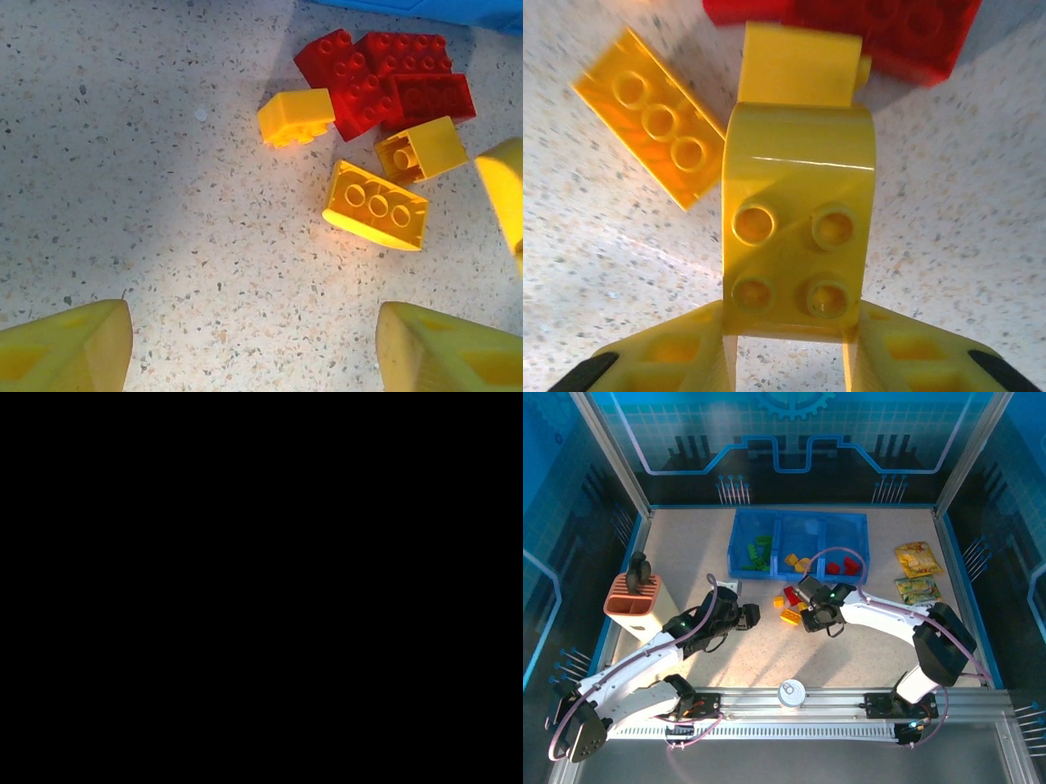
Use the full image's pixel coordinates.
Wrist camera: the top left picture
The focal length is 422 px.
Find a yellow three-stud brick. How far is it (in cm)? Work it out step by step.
Position in the image: (375, 205)
Opposite edges: (365, 237), (388, 181)
Size in the image = √((388 - 365)² + (237 - 181)²) = 61 px
True size ≈ 3.6 cm
Depth = focal length × true size / size in the image = 422 × 3.6 / 61 = 24.9 cm
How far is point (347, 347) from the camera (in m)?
0.235
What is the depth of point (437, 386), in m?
0.065
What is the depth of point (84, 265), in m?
0.199
